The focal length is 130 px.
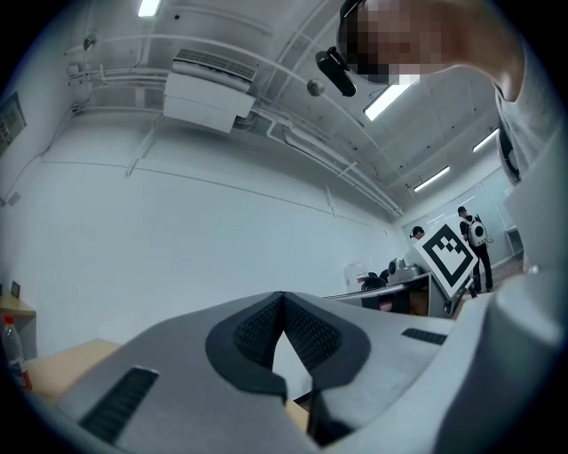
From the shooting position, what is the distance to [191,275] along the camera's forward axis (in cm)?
84.0

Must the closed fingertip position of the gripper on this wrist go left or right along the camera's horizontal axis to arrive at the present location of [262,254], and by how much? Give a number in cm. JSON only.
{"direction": "left", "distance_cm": 19.8}

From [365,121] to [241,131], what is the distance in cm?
251.9

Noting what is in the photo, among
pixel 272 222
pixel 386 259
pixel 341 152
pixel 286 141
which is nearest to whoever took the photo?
pixel 272 222

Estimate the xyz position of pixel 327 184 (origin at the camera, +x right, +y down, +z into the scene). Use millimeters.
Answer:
(893, -838, 2579)

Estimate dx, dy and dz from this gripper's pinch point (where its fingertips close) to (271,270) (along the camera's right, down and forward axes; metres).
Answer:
(-0.115, 0.356, 1.078)

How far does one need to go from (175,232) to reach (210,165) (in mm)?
869

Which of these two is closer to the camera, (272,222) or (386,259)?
(272,222)

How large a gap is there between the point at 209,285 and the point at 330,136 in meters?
2.820

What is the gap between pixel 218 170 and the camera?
4.488ft

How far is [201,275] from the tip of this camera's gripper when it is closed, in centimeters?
103.3

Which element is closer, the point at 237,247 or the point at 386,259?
the point at 237,247

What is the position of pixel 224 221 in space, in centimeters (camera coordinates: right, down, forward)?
(-52.7, -4.5, 116.9)

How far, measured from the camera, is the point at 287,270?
1.282 m

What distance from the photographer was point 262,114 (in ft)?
4.263

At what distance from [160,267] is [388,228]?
17.440 feet

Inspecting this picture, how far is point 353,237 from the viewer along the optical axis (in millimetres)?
2243

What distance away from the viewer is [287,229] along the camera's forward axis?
1.510 m

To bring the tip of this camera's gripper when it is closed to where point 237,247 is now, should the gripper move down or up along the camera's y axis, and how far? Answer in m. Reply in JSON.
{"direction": "down", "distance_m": 0.135}

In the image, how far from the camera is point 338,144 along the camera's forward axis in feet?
6.991

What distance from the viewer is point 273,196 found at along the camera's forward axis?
163.2 cm

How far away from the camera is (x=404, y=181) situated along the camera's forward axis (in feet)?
11.052

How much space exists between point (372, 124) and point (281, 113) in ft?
7.309

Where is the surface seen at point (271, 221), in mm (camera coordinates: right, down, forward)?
(-126, -53, 1442)

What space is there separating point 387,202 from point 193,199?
437.5cm

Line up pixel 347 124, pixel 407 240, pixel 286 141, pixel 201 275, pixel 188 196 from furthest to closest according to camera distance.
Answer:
pixel 407 240, pixel 347 124, pixel 286 141, pixel 188 196, pixel 201 275

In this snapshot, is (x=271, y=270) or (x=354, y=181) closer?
(x=271, y=270)
